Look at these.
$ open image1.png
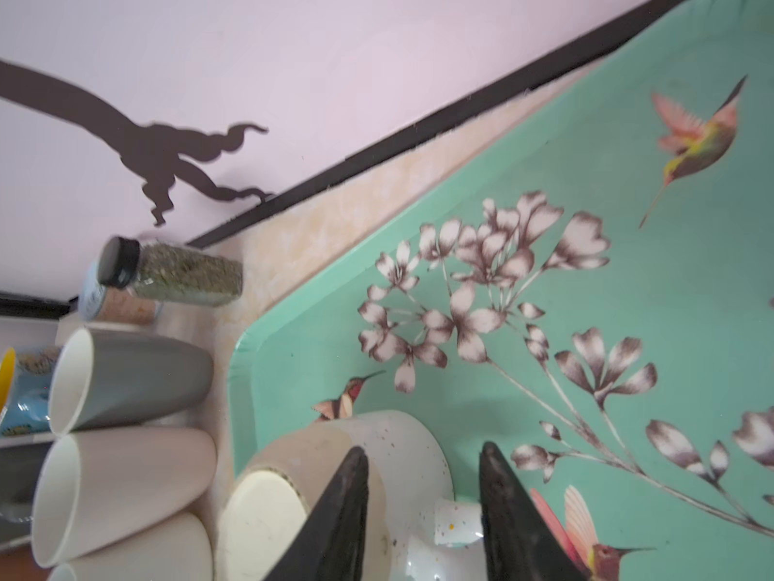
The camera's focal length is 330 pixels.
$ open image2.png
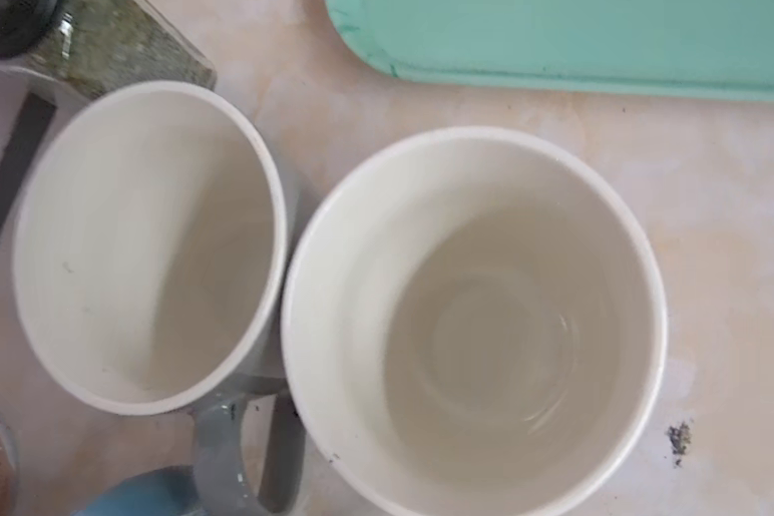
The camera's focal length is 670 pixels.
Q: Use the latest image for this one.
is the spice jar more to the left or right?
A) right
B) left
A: B
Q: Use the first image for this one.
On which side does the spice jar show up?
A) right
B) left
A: B
